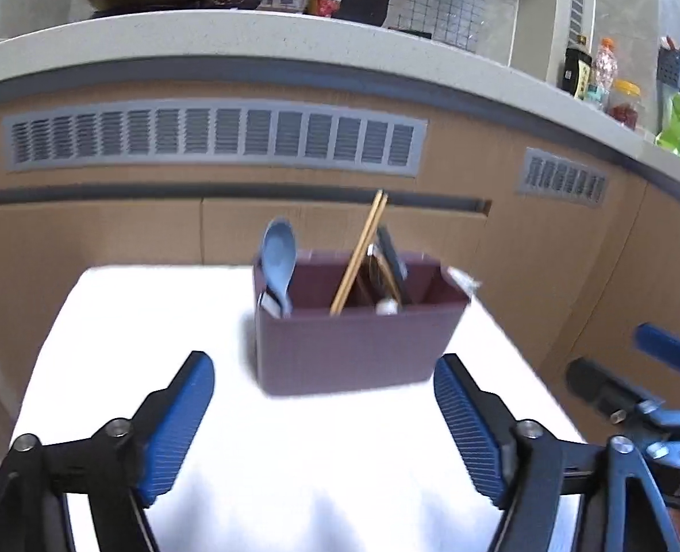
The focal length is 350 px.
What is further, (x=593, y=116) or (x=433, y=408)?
(x=593, y=116)

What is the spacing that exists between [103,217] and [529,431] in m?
0.502

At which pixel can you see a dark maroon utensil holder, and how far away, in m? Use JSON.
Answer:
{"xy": [354, 349], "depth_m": 0.292}

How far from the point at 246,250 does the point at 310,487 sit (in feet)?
1.085

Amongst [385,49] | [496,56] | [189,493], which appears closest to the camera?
[189,493]

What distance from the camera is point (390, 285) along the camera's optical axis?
12.76 inches

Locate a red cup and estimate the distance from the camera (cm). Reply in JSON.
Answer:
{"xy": [323, 0], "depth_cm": 67.8}

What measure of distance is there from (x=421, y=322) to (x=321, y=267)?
105mm

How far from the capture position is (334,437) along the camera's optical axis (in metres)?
0.283

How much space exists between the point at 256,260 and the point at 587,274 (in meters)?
0.803

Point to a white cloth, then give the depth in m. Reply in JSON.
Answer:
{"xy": [299, 473], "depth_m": 0.248}

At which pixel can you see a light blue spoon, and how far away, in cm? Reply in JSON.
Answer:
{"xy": [278, 251], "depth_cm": 30.4}

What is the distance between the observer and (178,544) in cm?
17.4

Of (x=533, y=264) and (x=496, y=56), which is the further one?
(x=496, y=56)

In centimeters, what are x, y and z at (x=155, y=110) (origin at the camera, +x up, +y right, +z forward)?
(19.6, -21.8, 34.5)

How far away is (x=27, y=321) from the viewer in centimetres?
43.8

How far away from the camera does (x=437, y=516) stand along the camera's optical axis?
226 mm

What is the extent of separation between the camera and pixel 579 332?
75.7 cm

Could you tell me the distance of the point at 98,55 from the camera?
0.267m

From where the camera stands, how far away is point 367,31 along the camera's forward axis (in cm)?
33.3

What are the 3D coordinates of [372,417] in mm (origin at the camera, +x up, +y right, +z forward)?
(-130, 31, 307)

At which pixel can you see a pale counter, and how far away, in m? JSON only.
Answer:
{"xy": [217, 36], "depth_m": 0.299}
